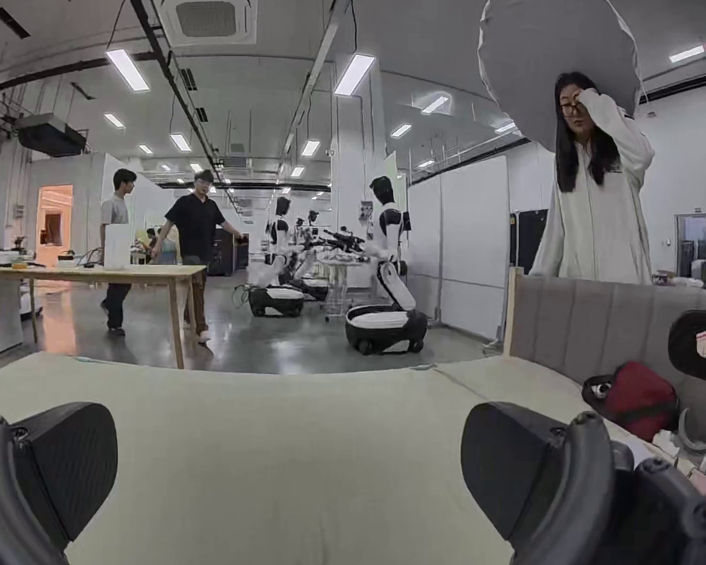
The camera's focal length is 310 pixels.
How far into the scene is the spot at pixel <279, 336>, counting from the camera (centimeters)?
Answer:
309.5 centimeters
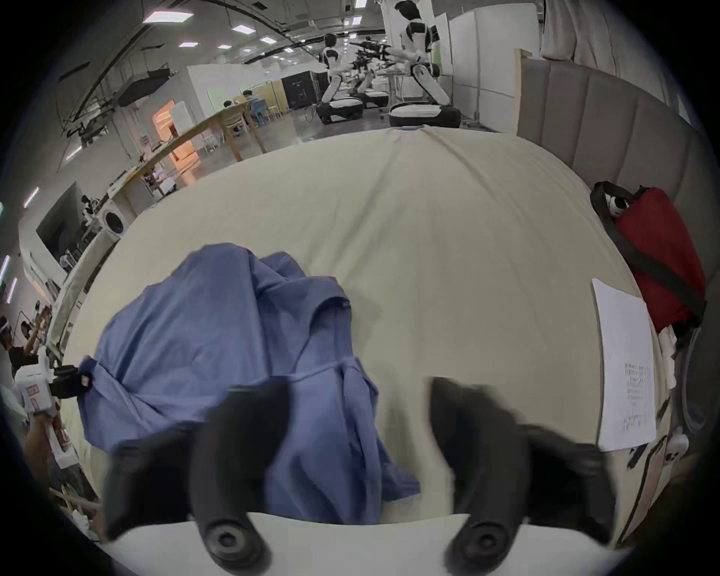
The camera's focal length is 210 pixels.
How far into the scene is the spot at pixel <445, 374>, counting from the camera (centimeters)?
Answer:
15.6 centimeters
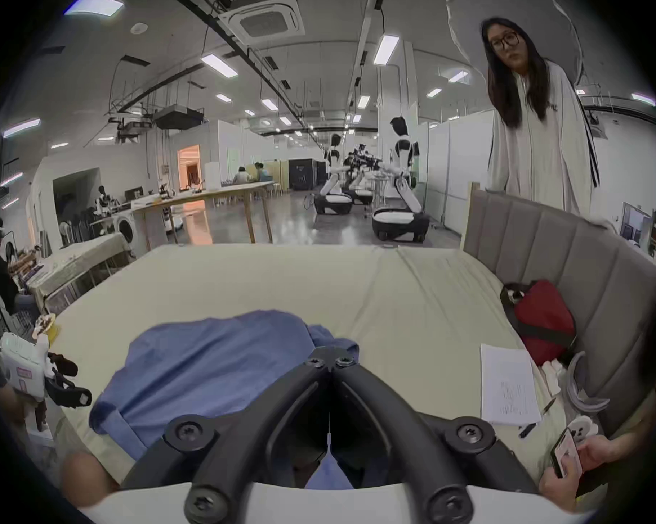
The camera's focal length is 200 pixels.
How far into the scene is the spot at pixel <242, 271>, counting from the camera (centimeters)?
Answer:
79.3 centimeters
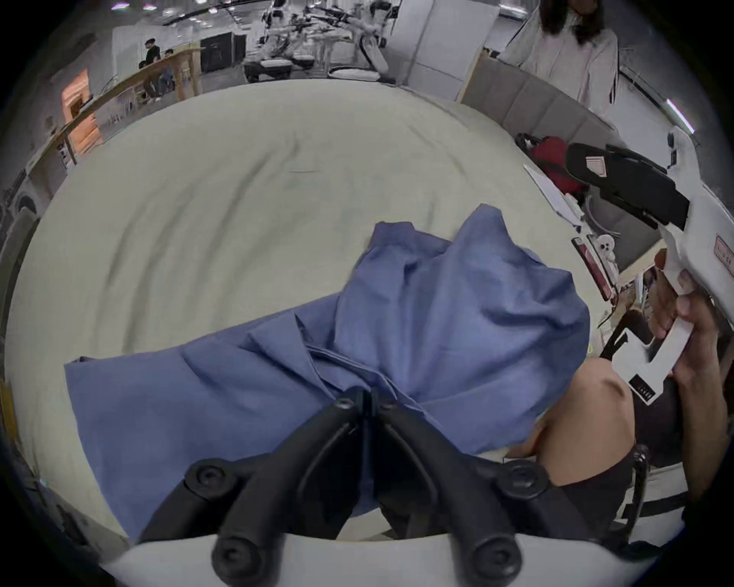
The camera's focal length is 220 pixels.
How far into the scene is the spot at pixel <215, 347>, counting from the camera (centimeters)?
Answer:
11.0 centimeters
